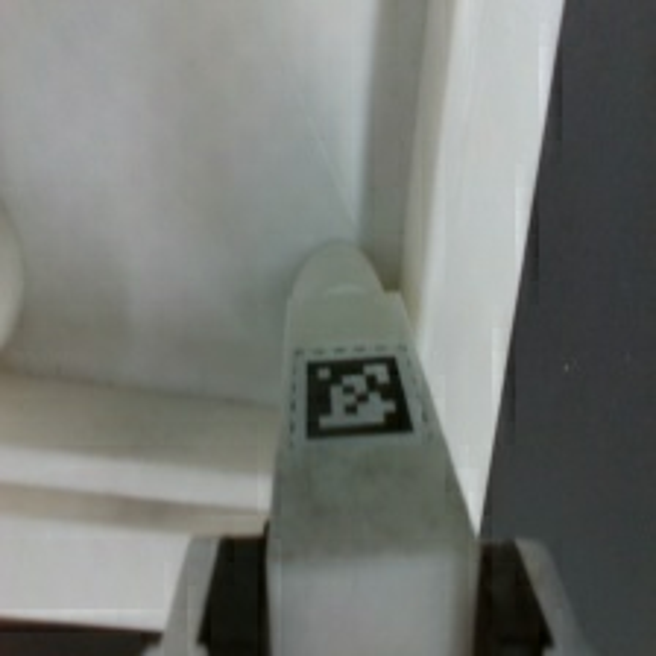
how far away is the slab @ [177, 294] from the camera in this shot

Close to 14.7 centimeters.

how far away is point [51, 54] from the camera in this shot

Close to 13.1 centimeters.

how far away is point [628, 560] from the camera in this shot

Close to 18.8 centimeters.

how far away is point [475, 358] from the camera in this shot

Close to 13.1 centimeters.

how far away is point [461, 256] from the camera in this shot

Close to 12.6 centimeters.

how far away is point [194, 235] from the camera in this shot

Close to 14.4 centimeters.

